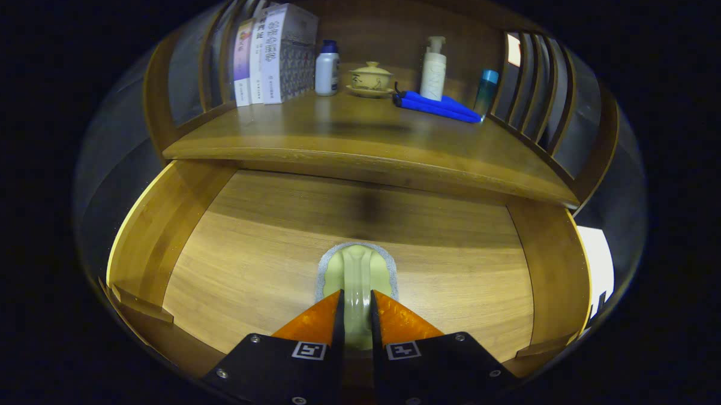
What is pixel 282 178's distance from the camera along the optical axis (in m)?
0.287

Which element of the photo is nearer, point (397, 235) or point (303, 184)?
point (397, 235)

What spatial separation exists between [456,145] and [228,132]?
240 mm

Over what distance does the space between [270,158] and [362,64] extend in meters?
0.369

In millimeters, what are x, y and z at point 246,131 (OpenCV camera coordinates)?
(-116, -85, 165)

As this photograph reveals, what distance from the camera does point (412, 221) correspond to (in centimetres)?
24.0

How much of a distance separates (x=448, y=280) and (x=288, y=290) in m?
0.165

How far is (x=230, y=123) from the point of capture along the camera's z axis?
0.190 m

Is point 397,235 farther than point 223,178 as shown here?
No

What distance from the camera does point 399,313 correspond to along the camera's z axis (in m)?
0.097

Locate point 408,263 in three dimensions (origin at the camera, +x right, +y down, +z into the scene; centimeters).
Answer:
(5.2, 7.4, 19.5)

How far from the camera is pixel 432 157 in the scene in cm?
14.3

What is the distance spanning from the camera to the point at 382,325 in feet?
0.277

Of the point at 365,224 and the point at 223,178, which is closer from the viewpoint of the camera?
the point at 365,224

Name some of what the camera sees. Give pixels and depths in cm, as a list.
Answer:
- open drawer (255, 250): 19.2 cm
- teal bottle (486, 90): 25.5 cm
- lidded tea bowl (370, 78): 26.0 cm
- countertop (357, 142): 14.9 cm
- blue cloth (438, 105): 25.0 cm
- pale green brush (357, 274): 13.7 cm

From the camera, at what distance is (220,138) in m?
0.155

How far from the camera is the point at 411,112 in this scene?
24.7 centimetres

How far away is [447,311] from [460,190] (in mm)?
204
